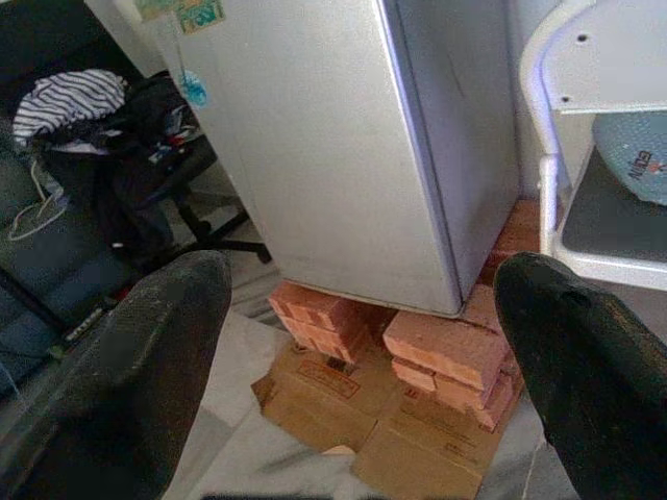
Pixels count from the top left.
the surface at (x=280, y=446) depth (from camera): 38.1 in
the surface at (x=25, y=147) or the surface at (x=180, y=58) farther away: The surface at (x=25, y=147)
front-most of the surface at (x=524, y=90), the surface at (x=477, y=280): The surface at (x=524, y=90)
the surface at (x=445, y=107) or the surface at (x=521, y=24) farther away: The surface at (x=521, y=24)
